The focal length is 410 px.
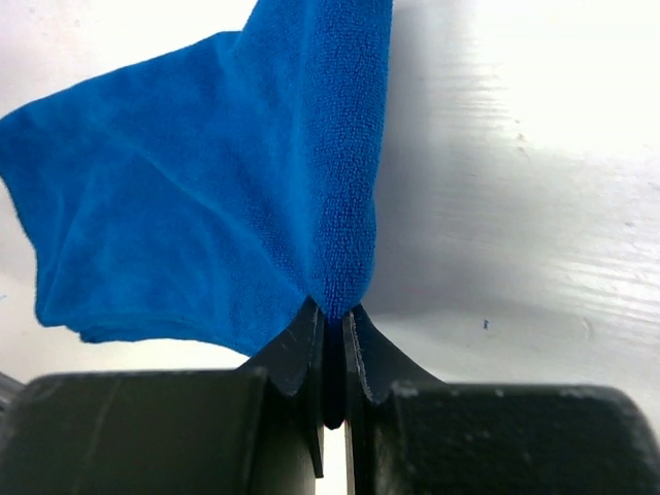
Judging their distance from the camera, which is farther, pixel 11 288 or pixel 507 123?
pixel 11 288

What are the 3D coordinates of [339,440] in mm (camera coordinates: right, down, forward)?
(1, 103, 222)

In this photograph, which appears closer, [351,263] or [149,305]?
[351,263]

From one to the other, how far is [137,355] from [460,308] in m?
0.23

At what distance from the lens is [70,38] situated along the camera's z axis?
0.24 meters

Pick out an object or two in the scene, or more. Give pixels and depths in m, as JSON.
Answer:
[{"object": "blue towel", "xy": [206, 185], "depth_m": 0.195}]

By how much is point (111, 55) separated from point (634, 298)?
28.2cm

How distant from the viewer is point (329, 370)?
10.9 centimetres

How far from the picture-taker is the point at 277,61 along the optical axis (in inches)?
6.31

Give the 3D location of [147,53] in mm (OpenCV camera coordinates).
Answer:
(-103, -108, 216)

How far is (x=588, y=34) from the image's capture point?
0.14m

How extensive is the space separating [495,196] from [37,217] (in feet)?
0.94

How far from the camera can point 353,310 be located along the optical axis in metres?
0.12

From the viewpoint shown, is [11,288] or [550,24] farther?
[11,288]

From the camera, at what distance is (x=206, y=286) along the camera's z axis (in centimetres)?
21.0

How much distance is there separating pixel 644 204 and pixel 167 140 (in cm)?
20.7

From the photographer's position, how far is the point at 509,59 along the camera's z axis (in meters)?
0.15

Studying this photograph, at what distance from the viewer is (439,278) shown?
17.7cm
